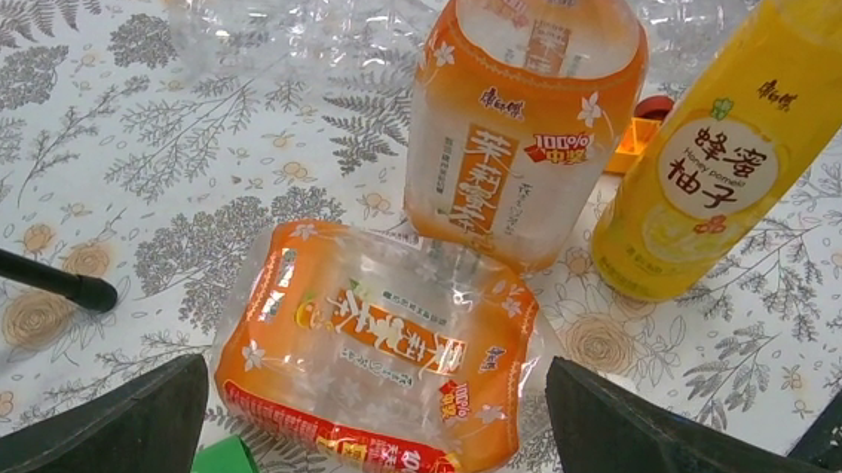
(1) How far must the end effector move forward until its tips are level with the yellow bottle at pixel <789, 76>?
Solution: 117 millimeters
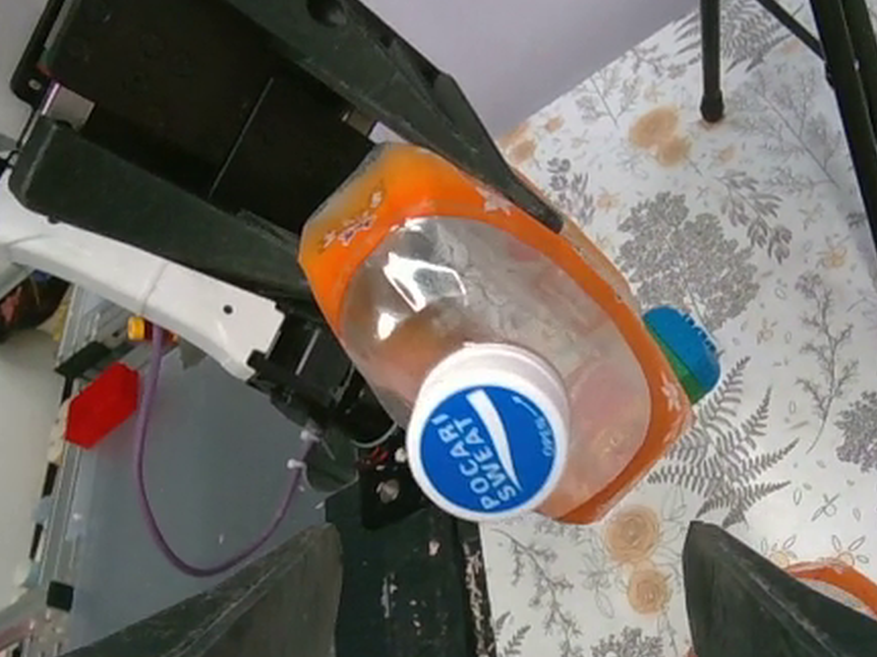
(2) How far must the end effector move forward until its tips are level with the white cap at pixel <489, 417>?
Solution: 12 millimeters
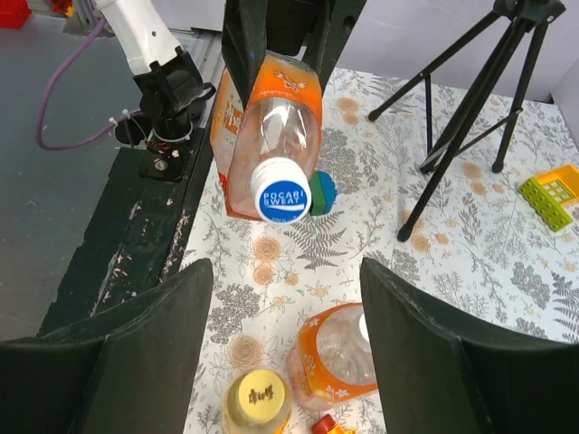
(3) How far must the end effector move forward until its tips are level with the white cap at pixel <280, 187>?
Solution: 44 millimeters
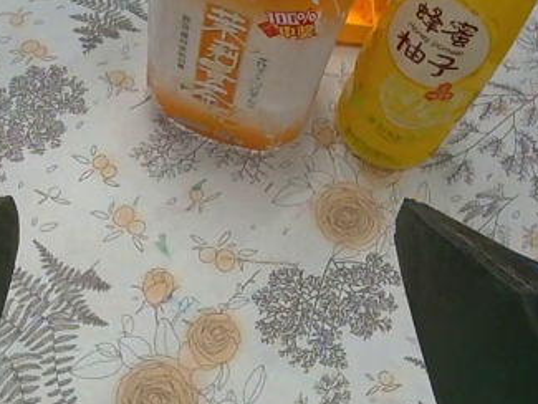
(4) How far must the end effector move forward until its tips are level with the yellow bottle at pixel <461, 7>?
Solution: 142 millimeters
